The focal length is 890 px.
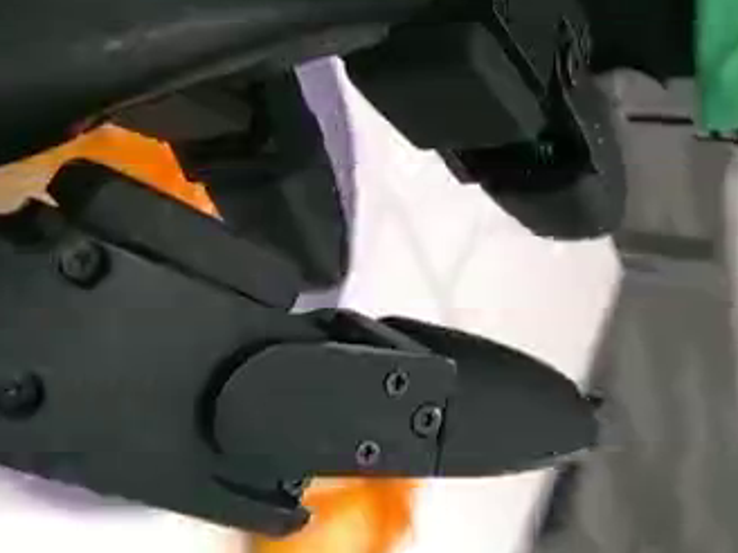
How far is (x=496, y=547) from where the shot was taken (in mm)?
635

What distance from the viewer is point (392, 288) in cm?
47.6

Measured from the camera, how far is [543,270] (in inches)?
25.50

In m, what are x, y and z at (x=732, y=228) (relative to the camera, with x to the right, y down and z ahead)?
(0.387, -0.052, 0.913)

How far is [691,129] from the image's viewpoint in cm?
85.1

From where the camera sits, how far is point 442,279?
1.712 feet

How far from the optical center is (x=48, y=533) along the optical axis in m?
0.32

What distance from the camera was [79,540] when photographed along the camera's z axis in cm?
32.7

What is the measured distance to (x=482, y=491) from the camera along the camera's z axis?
0.60 meters

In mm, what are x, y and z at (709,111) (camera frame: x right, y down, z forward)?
(309, -151, 775)

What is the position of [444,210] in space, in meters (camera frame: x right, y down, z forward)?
(0.044, -0.039, 0.513)

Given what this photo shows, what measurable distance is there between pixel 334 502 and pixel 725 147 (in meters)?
0.65

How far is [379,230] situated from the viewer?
458 millimetres
